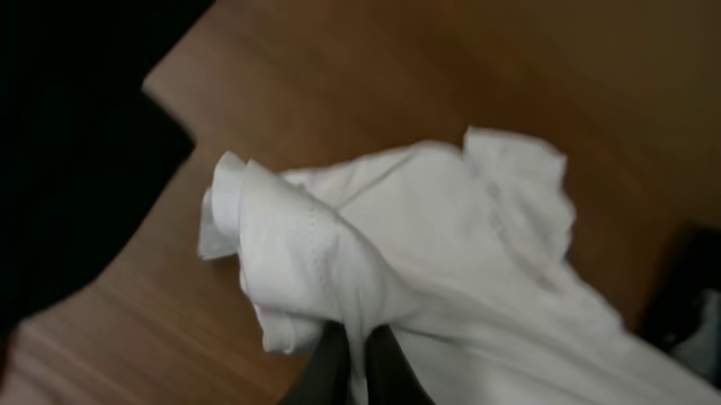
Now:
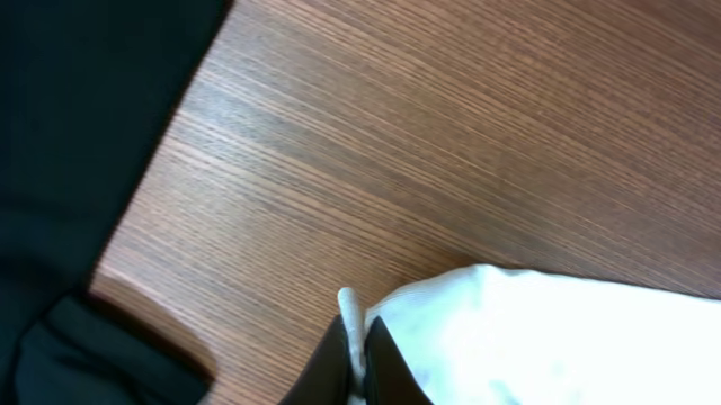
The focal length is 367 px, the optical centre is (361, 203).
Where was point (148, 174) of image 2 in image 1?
[184, 33]
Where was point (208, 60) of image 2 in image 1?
out of view
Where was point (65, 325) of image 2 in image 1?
[135, 84]
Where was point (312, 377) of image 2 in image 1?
on the gripper
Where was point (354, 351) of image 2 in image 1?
on the gripper
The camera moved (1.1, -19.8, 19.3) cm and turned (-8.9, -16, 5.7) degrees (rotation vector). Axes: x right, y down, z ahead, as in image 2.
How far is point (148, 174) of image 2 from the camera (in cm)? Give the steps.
Match in image 1: (184, 33)
Lens distortion: small
With the camera's turn undone = (184, 33) rotated by (8.9, 16, -5.7) degrees = (271, -7)
Parallax in y = -7 - 174 = -181 px
Pixels from centre = -7 - 203 = -210 px
Depth = (focal length * move down - pixels from centre * move ahead) / parallax = (367 * (-19.8) - (-210) * 19.3) / (-181) = (-7266.6 - (-4053)) / (-181) = -3213.6 / (-181) = 17.8 cm
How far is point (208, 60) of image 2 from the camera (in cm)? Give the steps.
Match in image 1: out of view, so can't triangulate
Depth by eye ≈ 17.4 cm
